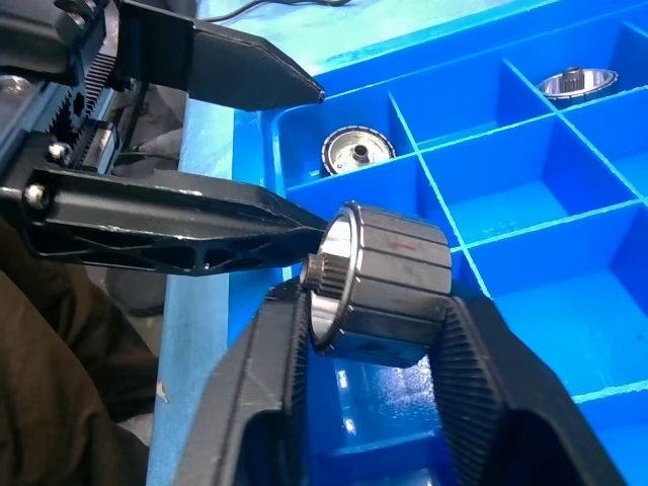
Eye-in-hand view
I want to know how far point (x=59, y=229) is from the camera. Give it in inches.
It's about 3 inches away.
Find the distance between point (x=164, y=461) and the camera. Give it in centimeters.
Around 16 centimeters.
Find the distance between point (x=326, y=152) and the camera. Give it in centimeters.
18 centimeters from the camera.
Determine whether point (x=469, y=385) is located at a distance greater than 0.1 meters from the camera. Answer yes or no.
no
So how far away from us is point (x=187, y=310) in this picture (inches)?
Its depth is about 8 inches.
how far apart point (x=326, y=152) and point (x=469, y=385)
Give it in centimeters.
Around 13 centimeters.
